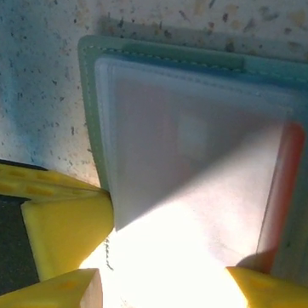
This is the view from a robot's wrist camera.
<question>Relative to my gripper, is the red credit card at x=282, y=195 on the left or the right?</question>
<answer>right</answer>
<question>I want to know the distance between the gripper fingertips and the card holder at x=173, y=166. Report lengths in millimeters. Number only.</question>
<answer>33</answer>
